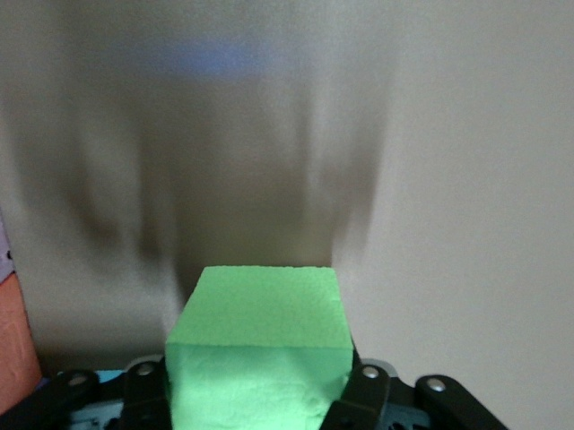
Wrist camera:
What distance separates pixel [398, 391] from the camera? Measure in cm. Use a full sentence. Answer: From the viewpoint of this photo, pixel [398, 391] is 11.1 cm away.
How far off is pixel [119, 168] from whoever took this picture? Measure in cm. Use a full sentence. Answer: The distance between the lens and pixel [119, 168] is 13.6 cm.
What's the z-distance of pixel [376, 255] from the camera? Measure in cm. Use a full sentence. Answer: Pixel [376, 255] is at a depth of 16.8 cm.
Tell me the distance between the camera and pixel [106, 359]. Measure in cm. Use a full sentence. Answer: The camera sees pixel [106, 359] at a depth of 17.5 cm.
does the camera sit more than 14 cm from pixel [560, 245] Answer: Yes.
